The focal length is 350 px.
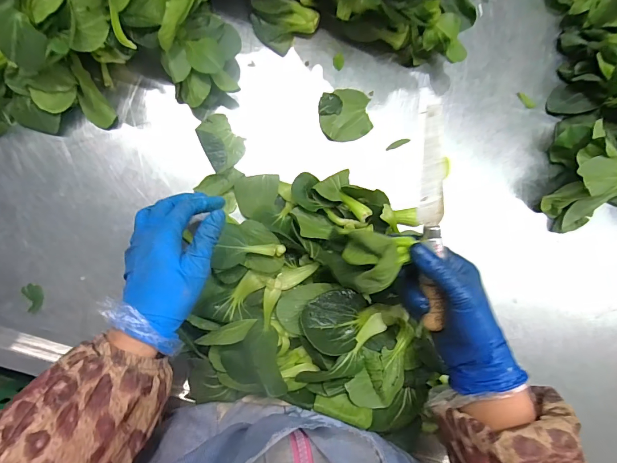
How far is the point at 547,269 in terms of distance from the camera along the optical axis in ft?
1.464

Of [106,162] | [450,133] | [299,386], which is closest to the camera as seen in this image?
[299,386]

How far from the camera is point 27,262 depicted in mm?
376

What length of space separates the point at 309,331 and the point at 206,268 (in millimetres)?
118

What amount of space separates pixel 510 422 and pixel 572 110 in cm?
36.2

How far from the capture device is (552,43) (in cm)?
44.5

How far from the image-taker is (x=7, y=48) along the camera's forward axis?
0.307 m

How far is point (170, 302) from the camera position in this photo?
10.66 inches

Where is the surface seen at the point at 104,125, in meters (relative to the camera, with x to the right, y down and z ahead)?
(-0.219, -0.114, 0.380)

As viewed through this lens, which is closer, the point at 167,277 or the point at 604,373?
the point at 167,277

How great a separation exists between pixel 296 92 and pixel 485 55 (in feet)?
0.776

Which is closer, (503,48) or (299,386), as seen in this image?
(299,386)

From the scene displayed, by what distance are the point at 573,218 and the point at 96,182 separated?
0.557m

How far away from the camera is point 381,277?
267mm

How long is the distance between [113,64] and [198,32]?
0.104 m

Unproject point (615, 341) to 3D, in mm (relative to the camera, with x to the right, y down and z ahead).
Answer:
(390, 140, 451)

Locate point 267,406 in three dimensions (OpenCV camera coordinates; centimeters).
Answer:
(-3.9, 16.5, 33.5)

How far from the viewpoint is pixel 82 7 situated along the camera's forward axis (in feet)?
1.000

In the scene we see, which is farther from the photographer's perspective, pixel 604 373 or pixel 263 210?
pixel 604 373

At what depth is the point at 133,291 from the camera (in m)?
0.280

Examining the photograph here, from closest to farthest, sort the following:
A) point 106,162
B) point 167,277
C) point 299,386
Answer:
point 167,277
point 299,386
point 106,162

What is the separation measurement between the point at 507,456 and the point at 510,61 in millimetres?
430

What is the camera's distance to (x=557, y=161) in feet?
1.435
